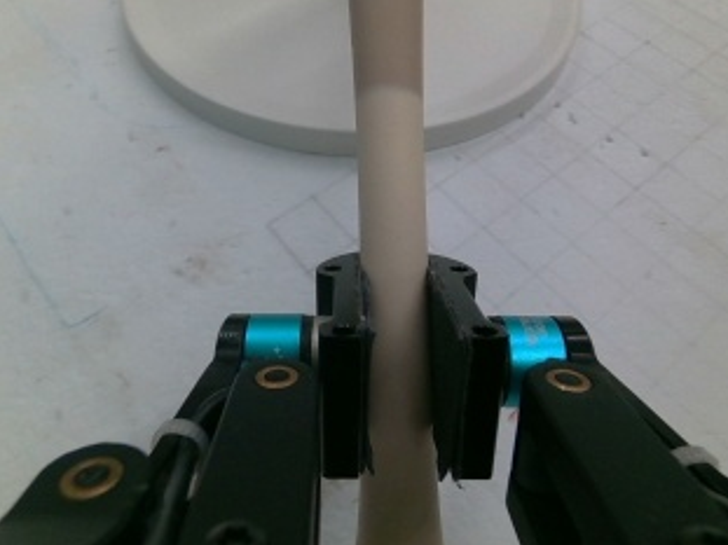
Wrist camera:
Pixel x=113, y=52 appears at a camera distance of 8.5 inches.
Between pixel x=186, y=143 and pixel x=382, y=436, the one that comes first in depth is pixel x=382, y=436.
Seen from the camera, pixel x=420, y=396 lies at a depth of 3.4 inches.
